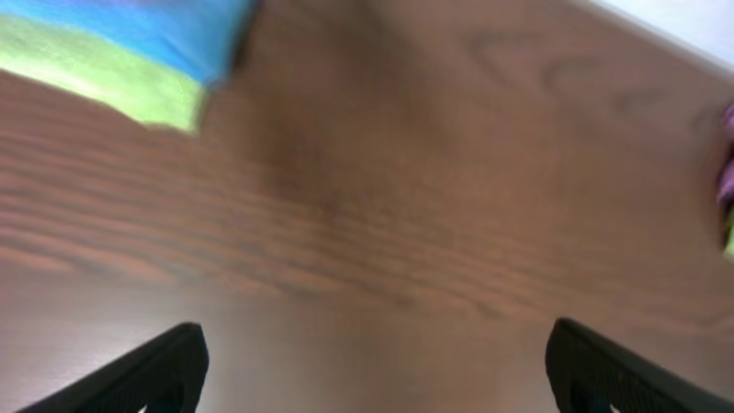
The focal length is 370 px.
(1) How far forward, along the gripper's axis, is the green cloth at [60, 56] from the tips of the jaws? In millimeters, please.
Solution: Still 153 mm.
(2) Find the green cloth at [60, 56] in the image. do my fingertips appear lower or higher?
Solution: In the image, the fingertips appear lower than the green cloth at [60, 56].
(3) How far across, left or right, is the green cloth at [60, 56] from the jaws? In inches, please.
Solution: From here, 6.9 in left.
